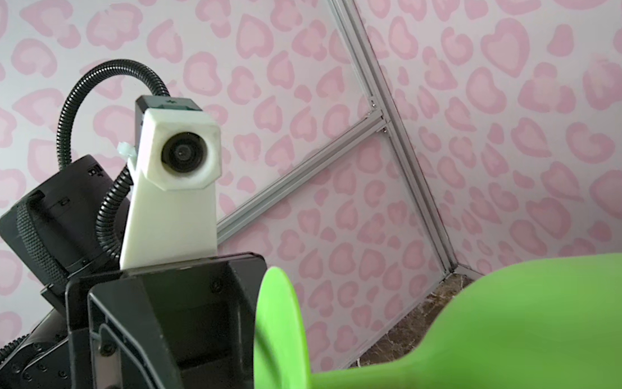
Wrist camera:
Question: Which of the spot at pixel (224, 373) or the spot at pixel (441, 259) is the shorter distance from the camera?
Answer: the spot at pixel (224, 373)

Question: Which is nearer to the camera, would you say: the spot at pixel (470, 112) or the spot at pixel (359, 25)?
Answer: the spot at pixel (470, 112)

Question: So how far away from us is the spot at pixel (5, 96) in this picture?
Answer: roughly 58.1 cm

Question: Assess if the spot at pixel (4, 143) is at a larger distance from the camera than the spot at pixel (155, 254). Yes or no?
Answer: yes

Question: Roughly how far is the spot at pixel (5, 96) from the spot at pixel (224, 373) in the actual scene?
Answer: roughly 61.9 cm

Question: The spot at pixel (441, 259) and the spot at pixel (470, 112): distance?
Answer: roughly 40.4 cm

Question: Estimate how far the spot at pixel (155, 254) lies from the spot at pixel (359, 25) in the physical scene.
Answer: roughly 67.4 cm

